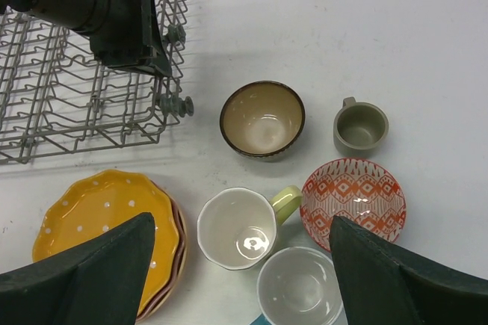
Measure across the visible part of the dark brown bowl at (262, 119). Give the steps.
Physical size ≈ 10.5 cm
Opposite edges: (235, 91), (289, 145)
Apparent size = √((289 - 235)² + (145 - 91)²) = 76 px
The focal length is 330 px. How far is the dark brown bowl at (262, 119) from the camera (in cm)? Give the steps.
Depth = focal length · physical size / apparent size = 330 · 10.5 / 76 = 45.6 cm
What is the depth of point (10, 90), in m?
0.60
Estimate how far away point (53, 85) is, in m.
0.58
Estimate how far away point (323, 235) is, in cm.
39.4
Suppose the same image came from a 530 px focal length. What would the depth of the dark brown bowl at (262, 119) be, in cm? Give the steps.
Depth = focal length · physical size / apparent size = 530 · 10.5 / 76 = 73.2 cm
